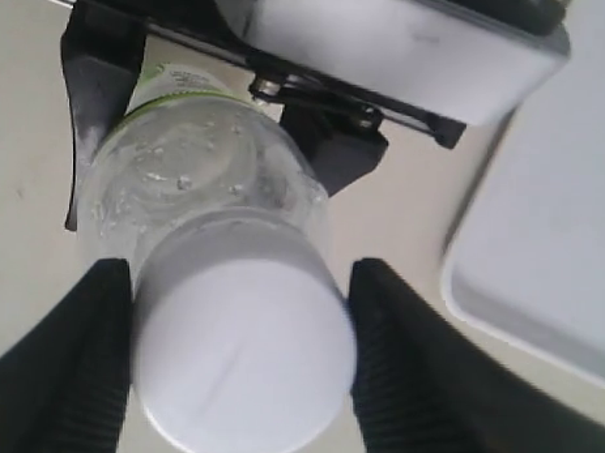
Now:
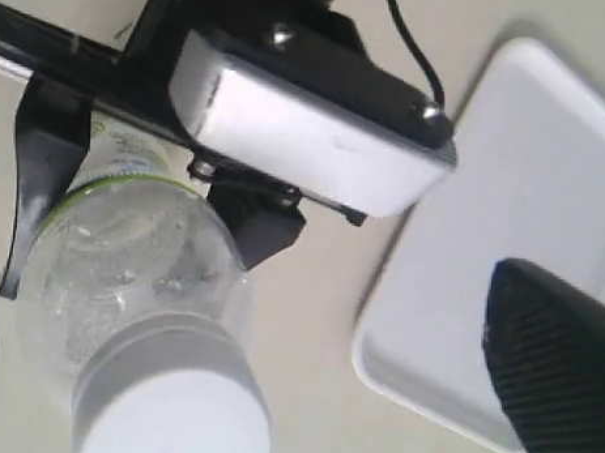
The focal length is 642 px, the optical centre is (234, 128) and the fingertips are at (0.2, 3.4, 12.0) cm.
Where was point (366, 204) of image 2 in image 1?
[458, 109]
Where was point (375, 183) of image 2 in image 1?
[468, 80]
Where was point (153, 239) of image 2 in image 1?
[214, 149]
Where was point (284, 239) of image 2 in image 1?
[364, 164]
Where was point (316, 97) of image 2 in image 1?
out of view
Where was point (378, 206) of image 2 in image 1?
[472, 110]
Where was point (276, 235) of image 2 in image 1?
[355, 160]
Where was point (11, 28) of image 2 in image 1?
out of view
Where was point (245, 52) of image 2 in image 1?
out of view
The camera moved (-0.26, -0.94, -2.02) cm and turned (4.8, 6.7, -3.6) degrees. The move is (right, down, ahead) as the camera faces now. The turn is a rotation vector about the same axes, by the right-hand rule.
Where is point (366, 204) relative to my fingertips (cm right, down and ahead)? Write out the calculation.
In image 1: (458, 109)
Lens distortion: small
Without the rotation = (458, 109) rotated by (-4.8, -6.7, 3.6) degrees = (376, 174)
Shift in y = 174 - 204 = -30 px
Pixels from centre = 174 - 128 = 46 px
Depth = (focal length * move down - pixels from centre * move ahead) / shift = (642 * (-0.94) - 46 * (-2.02)) / (-30) = (-603.48 - (-92.92)) / (-30) = -510.56 / (-30) = 17.0 cm
Right of the camera = (x - centre x) * depth / focal length = (366 - 234) * 17.0 / 642 = 3.5 cm
Down from the camera = (y - centre y) * depth / focal length = (204 - 128) * 17.0 / 642 = 2.0 cm
From the fingertips = (right, down, depth) - fingertips = (3.5, 2.0, 17.0) - (0.2, 3.4, 12.0) = (3.3, -1.4, 5.0) cm
Would closing now pinch that exact spot? no
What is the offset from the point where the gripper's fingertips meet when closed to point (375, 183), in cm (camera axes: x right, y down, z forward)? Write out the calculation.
In image 1: (468, 80)
Lens distortion: small
Without the rotation = (468, 80) rotated by (-4.8, -6.7, 3.6) degrees = (387, 147)
Shift in y = 147 - 183 = -36 px
Pixels from centre = 147 - 128 = 19 px
Depth = (focal length * move down - pixels from centre * move ahead) / shift = (642 * (-0.94) - 19 * (-2.02)) / (-36) = (-603.48 - (-38.38)) / (-36) = -565.1 / (-36) = 15.7 cm
Right of the camera = (x - centre x) * depth / focal length = (375 - 234) * 15.7 / 642 = 3.4 cm
Down from the camera = (y - centre y) * depth / focal length = (183 - 128) * 15.7 / 642 = 1.3 cm
From the fingertips = (right, down, depth) - fingertips = (3.4, 1.3, 15.7) - (0.2, 3.4, 12.0) = (3.2, -2.1, 3.7) cm
Would closing now pinch that exact spot? no
